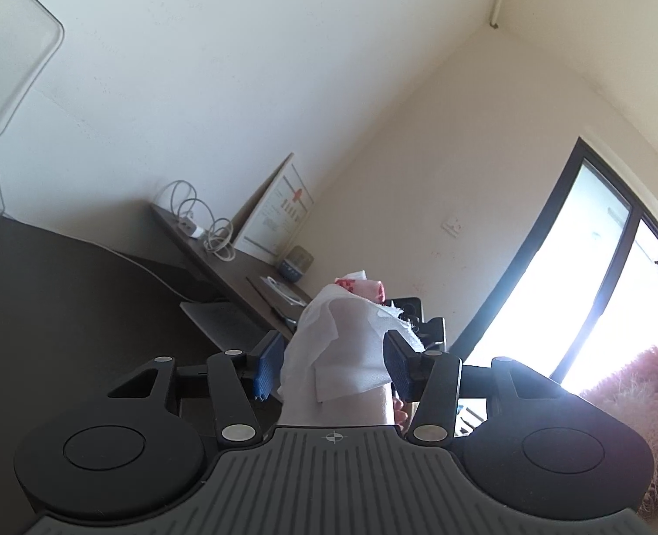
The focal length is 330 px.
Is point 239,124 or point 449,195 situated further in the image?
point 449,195

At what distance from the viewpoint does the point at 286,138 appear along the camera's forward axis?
2.988 feet

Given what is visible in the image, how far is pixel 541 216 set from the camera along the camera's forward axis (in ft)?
4.414

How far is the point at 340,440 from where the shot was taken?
0.201 ft

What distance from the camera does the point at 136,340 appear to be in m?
0.445

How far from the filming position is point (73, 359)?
29.5cm

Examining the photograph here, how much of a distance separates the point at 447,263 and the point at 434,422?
4.450 ft

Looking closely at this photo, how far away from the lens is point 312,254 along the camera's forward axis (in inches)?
53.92

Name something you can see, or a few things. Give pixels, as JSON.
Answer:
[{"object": "bright window", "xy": [593, 268]}]

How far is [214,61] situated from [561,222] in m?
1.675

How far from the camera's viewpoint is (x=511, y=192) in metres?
1.316

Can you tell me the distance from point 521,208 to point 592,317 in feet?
2.560

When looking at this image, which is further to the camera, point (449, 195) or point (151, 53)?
point (449, 195)

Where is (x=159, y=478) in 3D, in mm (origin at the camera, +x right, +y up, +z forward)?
(-33, -41, 47)

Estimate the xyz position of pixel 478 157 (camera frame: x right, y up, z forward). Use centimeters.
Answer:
(68.3, 50.4, 133.1)

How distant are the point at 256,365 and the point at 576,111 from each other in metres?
2.052

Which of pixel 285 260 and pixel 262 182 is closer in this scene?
pixel 262 182

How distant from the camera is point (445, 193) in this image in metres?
1.340
